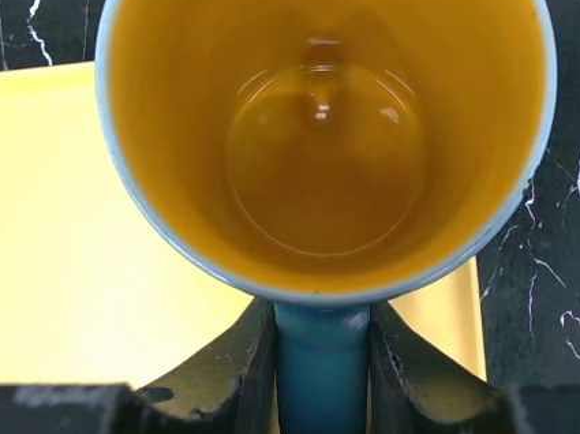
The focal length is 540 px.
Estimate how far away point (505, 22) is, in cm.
10.5
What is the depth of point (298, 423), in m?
0.118
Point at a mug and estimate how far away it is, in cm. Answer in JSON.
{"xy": [326, 68], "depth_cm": 19.4}
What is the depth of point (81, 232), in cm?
21.4
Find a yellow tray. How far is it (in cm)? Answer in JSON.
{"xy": [29, 273], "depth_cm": 21.5}
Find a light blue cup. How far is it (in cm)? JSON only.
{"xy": [320, 328], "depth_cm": 11.1}
